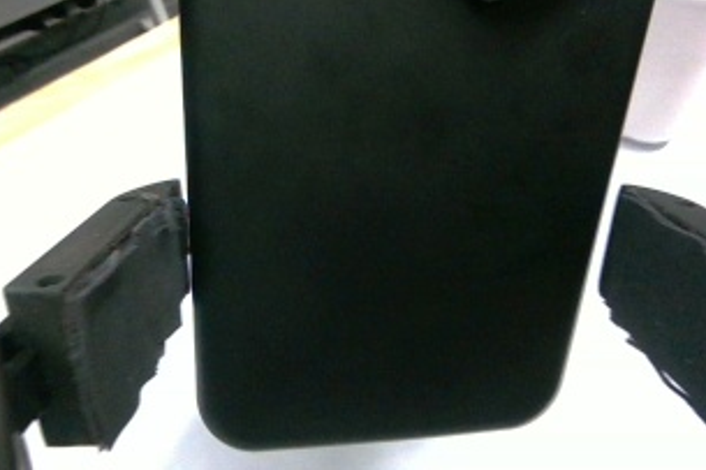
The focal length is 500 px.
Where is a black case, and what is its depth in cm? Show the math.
Pixel: (406, 107)
Endpoints: (188, 181), (607, 181)
Span in the image = 607 − 188 = 419 px
True span ≈ 7.2 cm
Distance from the camera = focal length × true span ÷ span in the image = 500 × 7.2 ÷ 419 = 8.6 cm
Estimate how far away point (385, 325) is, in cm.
9.2
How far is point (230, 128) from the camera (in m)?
0.079
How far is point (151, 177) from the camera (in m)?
0.323
